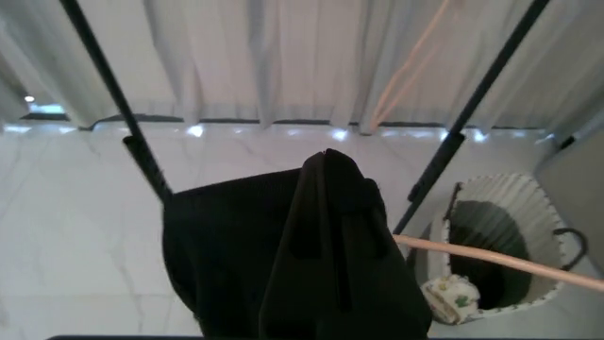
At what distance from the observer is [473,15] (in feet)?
4.120

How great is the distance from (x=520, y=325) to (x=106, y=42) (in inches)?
80.21

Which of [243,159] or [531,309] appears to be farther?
[243,159]

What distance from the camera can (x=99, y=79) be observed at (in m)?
1.468

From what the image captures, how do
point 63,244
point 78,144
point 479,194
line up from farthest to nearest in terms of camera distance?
point 78,144 → point 63,244 → point 479,194

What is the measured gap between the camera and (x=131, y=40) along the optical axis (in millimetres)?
1299

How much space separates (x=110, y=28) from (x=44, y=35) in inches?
10.61

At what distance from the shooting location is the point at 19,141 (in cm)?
153.0

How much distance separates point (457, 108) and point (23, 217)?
2.109 meters

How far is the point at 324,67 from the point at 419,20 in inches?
17.80

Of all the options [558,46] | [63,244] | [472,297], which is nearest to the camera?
[472,297]

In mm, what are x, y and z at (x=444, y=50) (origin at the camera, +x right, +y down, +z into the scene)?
(659, -561, 1388)

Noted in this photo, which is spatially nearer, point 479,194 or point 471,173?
point 479,194

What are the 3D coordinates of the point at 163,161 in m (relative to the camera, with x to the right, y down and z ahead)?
(-0.681, -0.059, 1.517)

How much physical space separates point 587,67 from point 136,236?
223.5cm

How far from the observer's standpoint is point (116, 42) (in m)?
1.311

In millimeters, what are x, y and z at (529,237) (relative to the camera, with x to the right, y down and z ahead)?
(746, 210, 982)

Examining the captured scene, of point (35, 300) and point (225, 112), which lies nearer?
point (35, 300)

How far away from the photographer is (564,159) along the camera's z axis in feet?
4.811

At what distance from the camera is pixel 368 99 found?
4.918 ft

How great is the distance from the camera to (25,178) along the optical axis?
55.40 inches

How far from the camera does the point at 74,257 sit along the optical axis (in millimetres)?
1204

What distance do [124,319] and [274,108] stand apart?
3.717 feet
